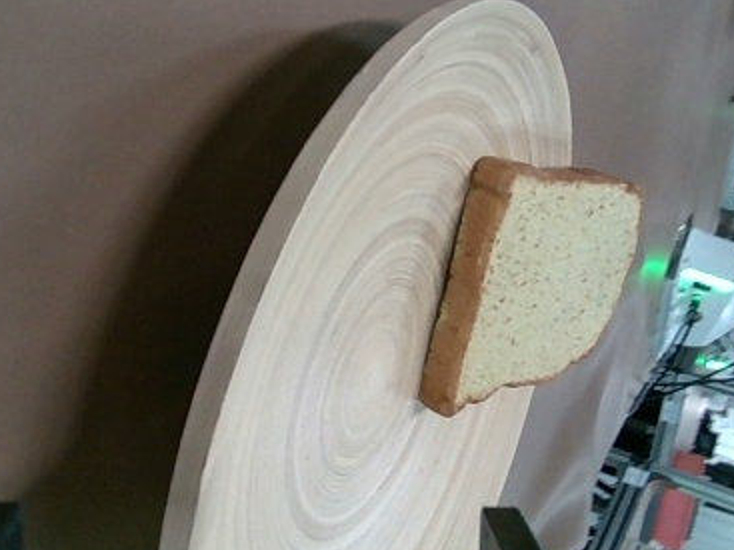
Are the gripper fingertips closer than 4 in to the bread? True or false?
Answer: false
